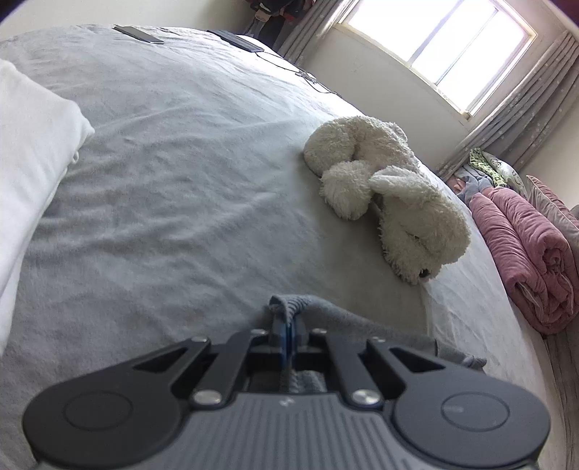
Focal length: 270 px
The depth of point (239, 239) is 0.208 metres.
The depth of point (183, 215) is 0.193 metres.
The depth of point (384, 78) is 1.792 metres.
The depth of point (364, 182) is 0.313 metres.
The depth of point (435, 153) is 1.958 metres.
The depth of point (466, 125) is 1.729 metres.
